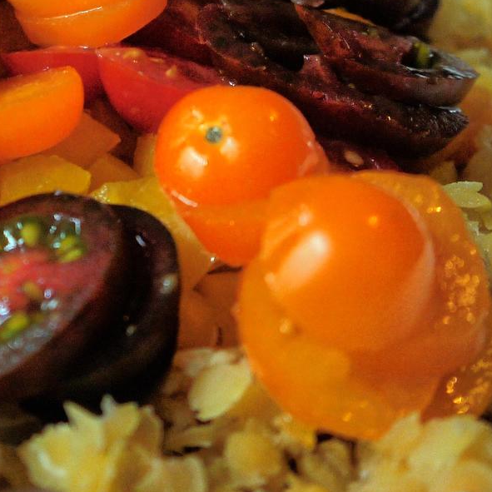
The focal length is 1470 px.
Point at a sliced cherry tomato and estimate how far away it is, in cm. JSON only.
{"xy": [232, 162], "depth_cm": 19.1}
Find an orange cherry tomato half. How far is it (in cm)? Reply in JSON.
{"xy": [451, 285], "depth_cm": 18.9}
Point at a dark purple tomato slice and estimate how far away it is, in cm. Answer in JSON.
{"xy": [330, 96], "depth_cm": 21.0}
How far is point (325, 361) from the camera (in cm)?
18.0
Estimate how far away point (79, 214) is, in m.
0.189
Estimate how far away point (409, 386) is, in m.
0.185
